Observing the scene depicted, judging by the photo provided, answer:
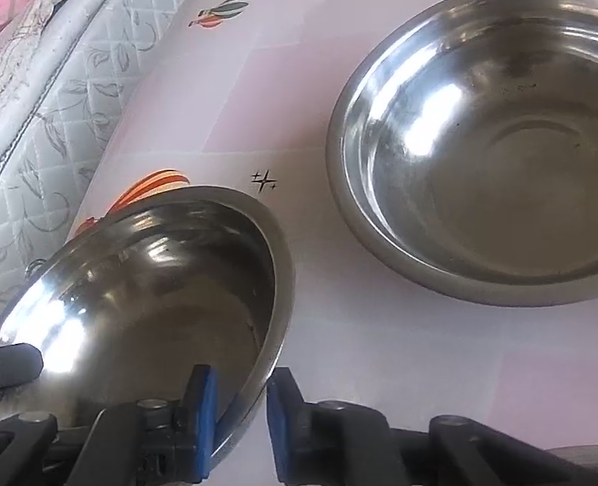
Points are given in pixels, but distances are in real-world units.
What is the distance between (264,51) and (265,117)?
7.0cm

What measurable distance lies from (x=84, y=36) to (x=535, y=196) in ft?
2.132

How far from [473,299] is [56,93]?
2.056 ft

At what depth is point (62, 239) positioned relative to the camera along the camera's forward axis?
642 millimetres

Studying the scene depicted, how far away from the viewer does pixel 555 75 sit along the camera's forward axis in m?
0.226

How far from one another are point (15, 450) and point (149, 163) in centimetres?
31.0

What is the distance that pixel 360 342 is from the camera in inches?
8.93

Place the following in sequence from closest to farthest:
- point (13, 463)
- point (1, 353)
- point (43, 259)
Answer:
point (13, 463) < point (1, 353) < point (43, 259)

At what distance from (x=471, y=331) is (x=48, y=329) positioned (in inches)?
7.15

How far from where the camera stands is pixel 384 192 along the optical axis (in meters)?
0.227

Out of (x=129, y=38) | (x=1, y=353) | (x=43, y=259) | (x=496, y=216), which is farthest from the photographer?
(x=129, y=38)

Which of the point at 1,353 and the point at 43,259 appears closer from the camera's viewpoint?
the point at 1,353

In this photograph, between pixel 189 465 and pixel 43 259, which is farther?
pixel 43 259

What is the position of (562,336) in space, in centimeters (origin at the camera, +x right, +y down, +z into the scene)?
(10.1, 3.5, 18.8)

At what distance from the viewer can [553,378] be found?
0.596 ft

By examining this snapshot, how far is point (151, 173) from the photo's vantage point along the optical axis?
35.6cm

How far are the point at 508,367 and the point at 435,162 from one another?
0.098 meters

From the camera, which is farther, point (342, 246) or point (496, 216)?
point (342, 246)

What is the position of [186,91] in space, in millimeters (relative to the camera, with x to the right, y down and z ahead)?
(-82, -113, 388)

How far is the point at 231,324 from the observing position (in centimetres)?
20.8

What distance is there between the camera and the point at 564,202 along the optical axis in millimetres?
209

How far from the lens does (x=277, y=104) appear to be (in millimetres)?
337

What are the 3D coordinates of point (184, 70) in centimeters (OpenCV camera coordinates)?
(-8.7, -13.5, 40.2)
